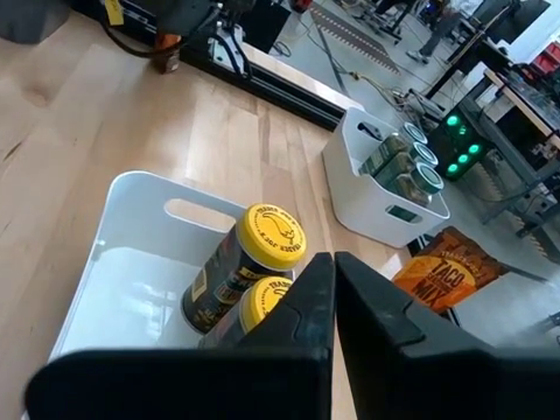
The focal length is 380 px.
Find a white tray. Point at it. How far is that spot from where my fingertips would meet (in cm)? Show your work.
Where the fingertips would meet: pixel (329, 274), depth ≈ 10.9 cm
White tray: pixel (363, 200), depth ≈ 47.3 cm
Forward = object depth - fingertip depth = 47.3 - 10.9 = 36.4 cm
Right of the fingertips ≈ 7.8 cm
Down from the fingertips ≈ -3.1 cm
Distance = √(forward² + right² + down²) = √(36.4² + 7.8² + (-3.1)²) = 37.4 cm
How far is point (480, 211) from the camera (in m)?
3.387
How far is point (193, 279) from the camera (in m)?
0.319
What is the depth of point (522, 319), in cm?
247.1
